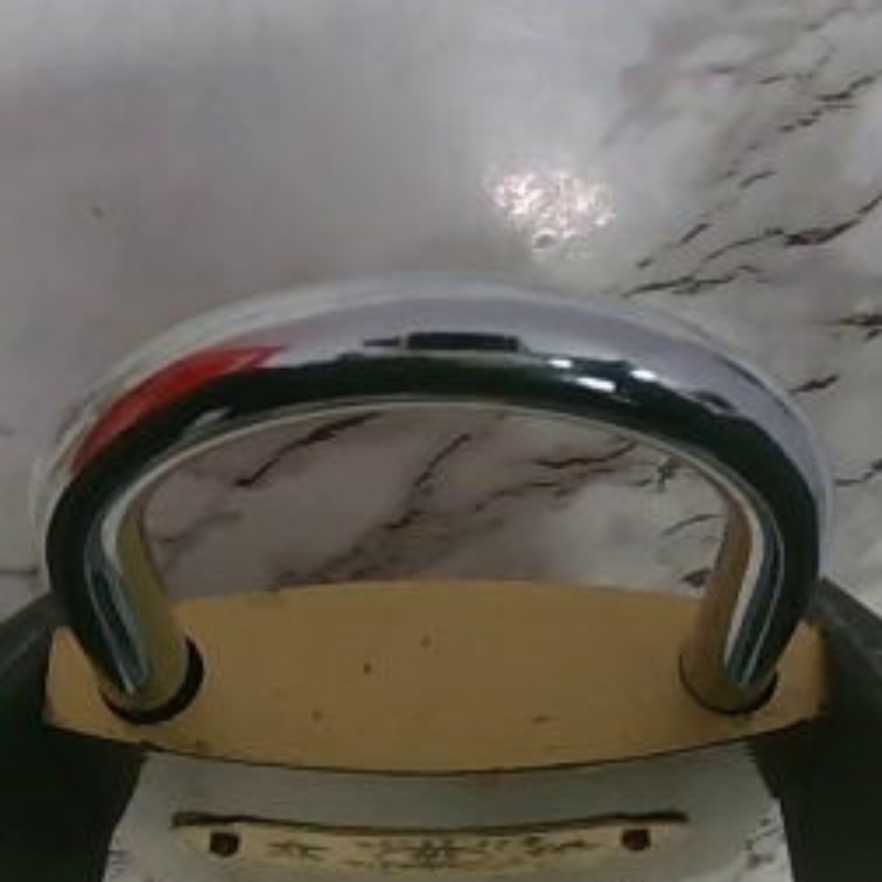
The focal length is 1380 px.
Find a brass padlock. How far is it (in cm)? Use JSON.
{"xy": [351, 743], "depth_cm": 11.7}
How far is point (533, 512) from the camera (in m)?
0.165
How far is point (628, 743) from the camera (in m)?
0.119
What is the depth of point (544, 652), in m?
0.128
